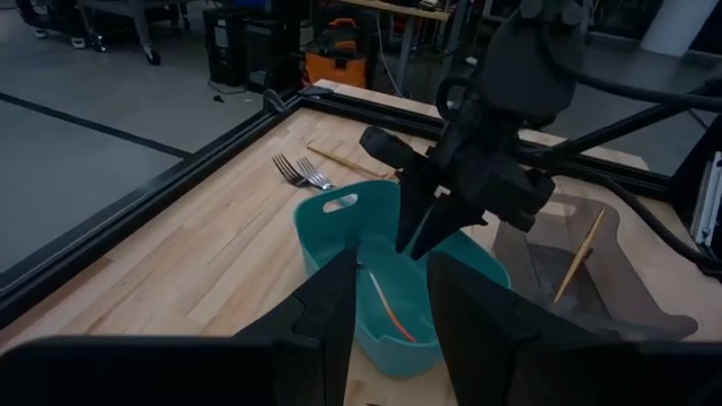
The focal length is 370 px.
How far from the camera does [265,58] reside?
2.829 m

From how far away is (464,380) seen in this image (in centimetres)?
7.9

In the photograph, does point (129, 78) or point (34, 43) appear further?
point (34, 43)

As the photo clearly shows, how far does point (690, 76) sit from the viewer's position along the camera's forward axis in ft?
13.163

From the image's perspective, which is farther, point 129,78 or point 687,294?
point 129,78

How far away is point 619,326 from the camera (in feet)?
1.026

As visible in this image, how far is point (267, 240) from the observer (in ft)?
1.480

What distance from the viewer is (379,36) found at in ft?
9.396

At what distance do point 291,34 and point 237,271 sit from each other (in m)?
2.970

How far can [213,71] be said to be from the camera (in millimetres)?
3040

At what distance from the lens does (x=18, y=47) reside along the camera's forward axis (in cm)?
313.6

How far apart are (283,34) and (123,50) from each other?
1742 mm

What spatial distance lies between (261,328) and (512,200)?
0.255m

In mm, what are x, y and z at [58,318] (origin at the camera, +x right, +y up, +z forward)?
(-283, -104, 335)

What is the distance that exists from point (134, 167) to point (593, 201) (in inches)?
85.84

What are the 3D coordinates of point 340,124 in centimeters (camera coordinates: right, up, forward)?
(-4.7, 16.5, 73.6)

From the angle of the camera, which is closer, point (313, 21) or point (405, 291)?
point (405, 291)

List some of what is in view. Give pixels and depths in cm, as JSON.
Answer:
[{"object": "wooden stick", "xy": [344, 162], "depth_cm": 62.0}]
